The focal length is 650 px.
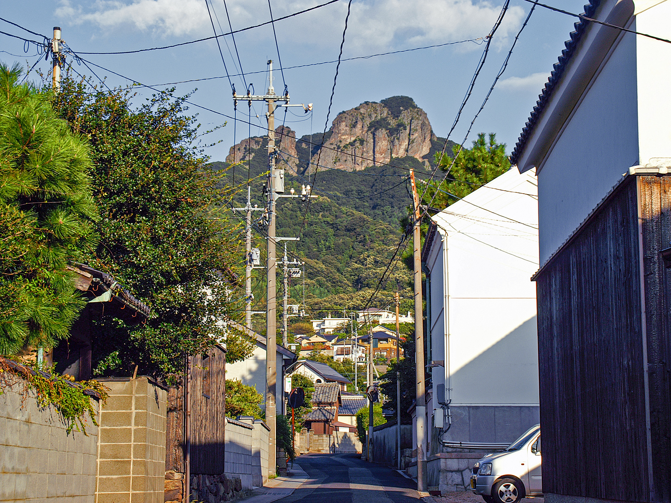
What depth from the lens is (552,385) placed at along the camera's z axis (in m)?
10.7

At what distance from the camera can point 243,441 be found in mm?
18406

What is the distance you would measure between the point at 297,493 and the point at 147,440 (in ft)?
28.2

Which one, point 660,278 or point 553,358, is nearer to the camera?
point 660,278

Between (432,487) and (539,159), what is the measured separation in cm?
1118

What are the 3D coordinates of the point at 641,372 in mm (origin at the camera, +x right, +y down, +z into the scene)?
(3136, 1234, 6652)

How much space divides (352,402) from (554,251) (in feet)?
188

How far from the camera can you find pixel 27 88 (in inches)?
264

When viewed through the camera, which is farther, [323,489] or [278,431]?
[278,431]

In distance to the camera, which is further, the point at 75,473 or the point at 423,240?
the point at 423,240

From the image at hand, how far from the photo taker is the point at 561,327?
10023mm

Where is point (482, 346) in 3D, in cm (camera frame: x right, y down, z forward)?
(422, 272, 1864)

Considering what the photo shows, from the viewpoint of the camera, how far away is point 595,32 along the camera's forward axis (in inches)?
309

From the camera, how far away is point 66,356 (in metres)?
9.83

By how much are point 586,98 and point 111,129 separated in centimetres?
750

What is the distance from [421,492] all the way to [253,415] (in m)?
7.76

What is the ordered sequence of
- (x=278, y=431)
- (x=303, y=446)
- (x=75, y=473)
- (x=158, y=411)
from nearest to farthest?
1. (x=75, y=473)
2. (x=158, y=411)
3. (x=278, y=431)
4. (x=303, y=446)

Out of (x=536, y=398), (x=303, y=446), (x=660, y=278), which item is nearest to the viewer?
(x=660, y=278)

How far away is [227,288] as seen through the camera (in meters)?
11.9

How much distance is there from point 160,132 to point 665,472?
29.2ft

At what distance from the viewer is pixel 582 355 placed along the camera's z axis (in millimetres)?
8805

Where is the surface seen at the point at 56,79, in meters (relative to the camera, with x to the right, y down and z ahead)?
(-4.94, -3.04, 11.52)

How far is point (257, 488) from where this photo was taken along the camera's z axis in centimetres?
1933
